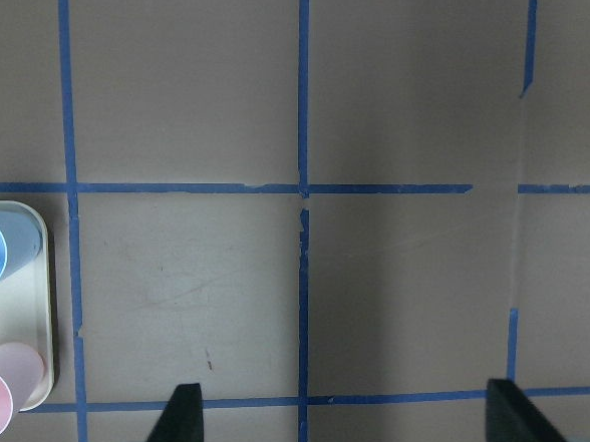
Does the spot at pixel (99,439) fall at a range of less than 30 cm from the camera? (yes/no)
no
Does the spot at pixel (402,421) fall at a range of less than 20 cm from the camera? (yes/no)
no
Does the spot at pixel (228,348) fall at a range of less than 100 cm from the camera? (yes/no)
yes
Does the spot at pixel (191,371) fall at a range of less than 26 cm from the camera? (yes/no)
no
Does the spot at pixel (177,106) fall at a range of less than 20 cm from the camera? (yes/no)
no
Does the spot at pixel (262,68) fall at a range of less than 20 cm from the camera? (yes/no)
no
